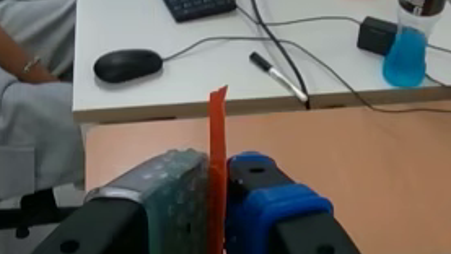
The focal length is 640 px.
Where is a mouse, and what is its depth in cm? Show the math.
Pixel: (122, 65)
Endpoints: (95, 67), (162, 67)
Size in pixels = 162 - 95 = 67 px
Real size ~ 9.9 cm
Depth = focal length * real size / size in pixels = 640 * 9.9 / 67 = 94.6 cm
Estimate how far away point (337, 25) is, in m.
1.114
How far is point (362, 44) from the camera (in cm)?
106.3
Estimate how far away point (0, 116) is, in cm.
109.7
